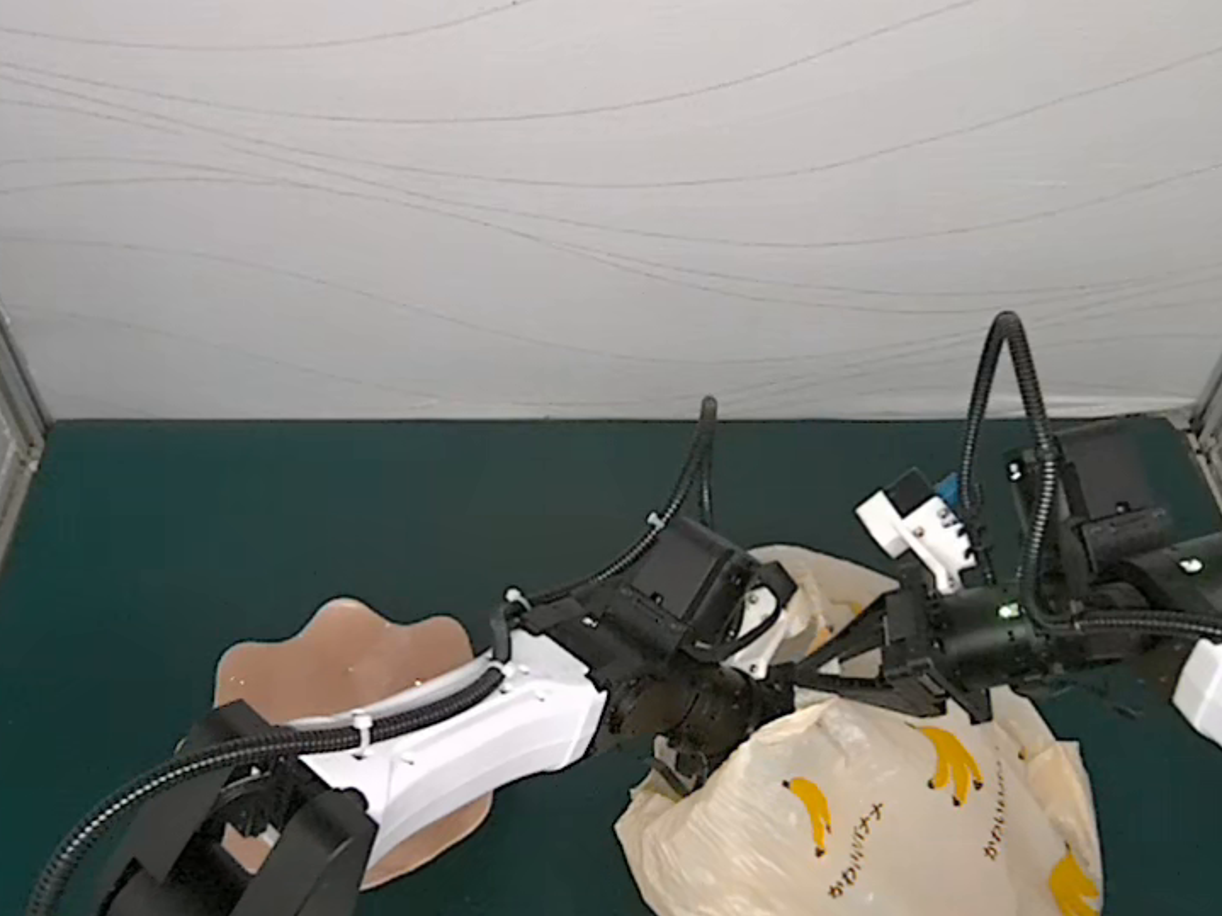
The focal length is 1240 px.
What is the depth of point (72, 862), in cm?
46.9
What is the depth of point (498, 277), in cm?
113.4
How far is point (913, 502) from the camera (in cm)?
75.0
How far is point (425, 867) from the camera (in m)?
0.89
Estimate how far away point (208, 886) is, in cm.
51.9
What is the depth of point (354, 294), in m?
1.17
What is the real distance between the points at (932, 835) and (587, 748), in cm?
25.7
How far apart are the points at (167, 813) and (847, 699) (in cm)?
39.3
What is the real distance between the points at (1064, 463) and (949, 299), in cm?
56.5
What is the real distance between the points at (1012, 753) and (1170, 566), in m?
0.31
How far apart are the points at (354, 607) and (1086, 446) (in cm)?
60.0
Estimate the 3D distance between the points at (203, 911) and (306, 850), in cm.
6.3
